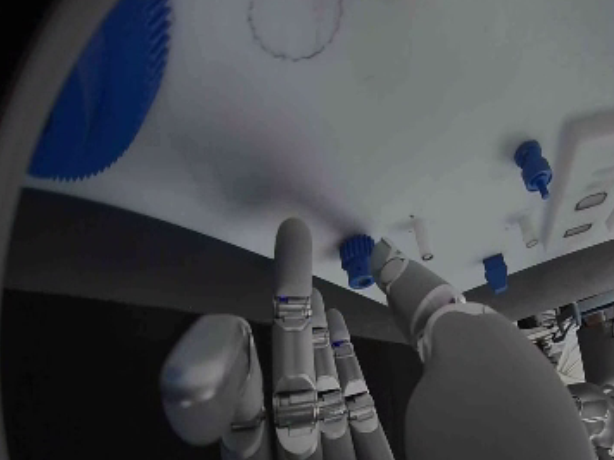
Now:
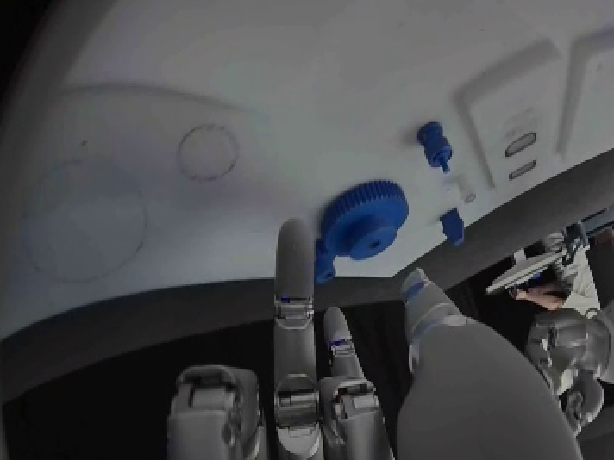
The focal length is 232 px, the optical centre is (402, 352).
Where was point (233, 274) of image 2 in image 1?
[244, 240]
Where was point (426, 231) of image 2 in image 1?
[466, 271]
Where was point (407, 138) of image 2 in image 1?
[506, 149]
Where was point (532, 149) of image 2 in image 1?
[595, 209]
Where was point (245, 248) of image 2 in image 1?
[272, 206]
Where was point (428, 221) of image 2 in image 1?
[472, 260]
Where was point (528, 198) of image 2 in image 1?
[557, 265]
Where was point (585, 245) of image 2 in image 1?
[577, 325]
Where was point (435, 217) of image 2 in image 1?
[479, 258]
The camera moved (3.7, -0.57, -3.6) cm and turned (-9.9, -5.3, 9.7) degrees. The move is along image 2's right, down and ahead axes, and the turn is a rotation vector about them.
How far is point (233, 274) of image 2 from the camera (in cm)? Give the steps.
Same point in image 1: (244, 240)
Lens distortion: too large to triangulate
Depth by eye ≈ 13.3 cm
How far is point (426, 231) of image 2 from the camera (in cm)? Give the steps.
Same point in image 1: (466, 271)
Lens distortion: too large to triangulate
Depth by eye ≈ 22.4 cm
